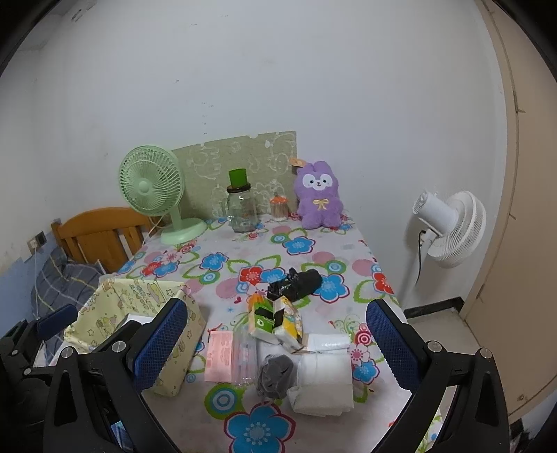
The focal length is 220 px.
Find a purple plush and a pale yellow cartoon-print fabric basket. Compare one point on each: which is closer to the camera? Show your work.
Purple plush: at (316, 184), depth ≈ 61.9 cm
Pale yellow cartoon-print fabric basket: at (117, 298), depth ≈ 32.5 cm
Comparison: 32.5 < 61.9
Closer to the camera: pale yellow cartoon-print fabric basket
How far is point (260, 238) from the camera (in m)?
0.612
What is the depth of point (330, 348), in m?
0.272
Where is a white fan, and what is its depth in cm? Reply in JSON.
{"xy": [455, 222], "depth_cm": 53.2}
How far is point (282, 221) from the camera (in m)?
0.695
